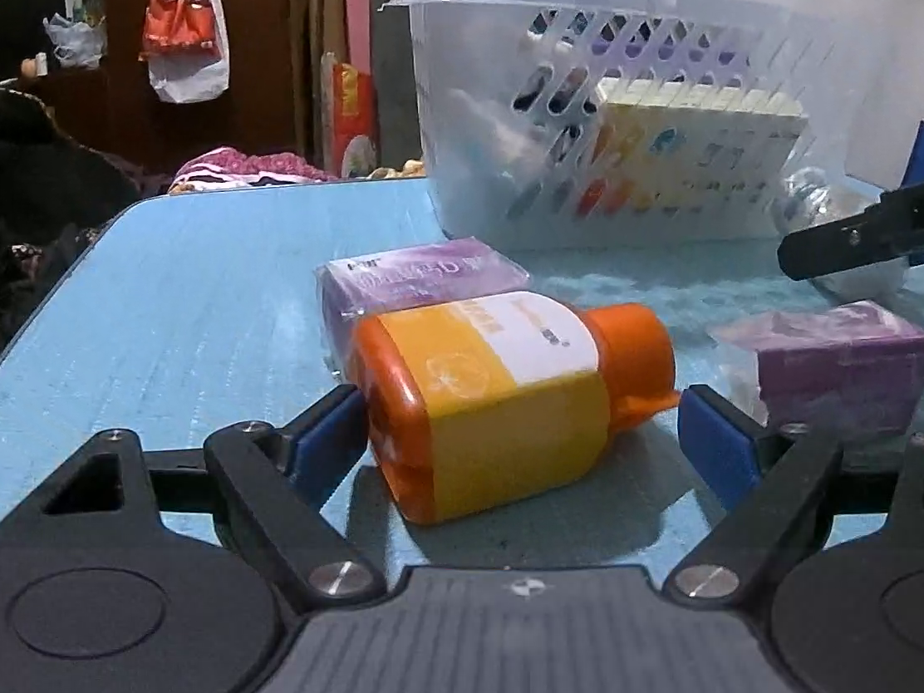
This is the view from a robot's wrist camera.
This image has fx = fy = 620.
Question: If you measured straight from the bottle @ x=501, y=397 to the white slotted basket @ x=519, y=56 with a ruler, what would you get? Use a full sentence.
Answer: distance from the bottle @ x=501, y=397 to the white slotted basket @ x=519, y=56 is roughly 17.3 cm

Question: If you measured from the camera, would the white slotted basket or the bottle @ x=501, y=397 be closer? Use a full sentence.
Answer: Comparing how far the white slotted basket and the bottle @ x=501, y=397 are from the camera, the nearer is the bottle.

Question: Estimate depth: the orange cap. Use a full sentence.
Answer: The picture puts the orange cap at a depth of 15.0 cm.

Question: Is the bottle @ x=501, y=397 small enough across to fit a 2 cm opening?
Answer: no

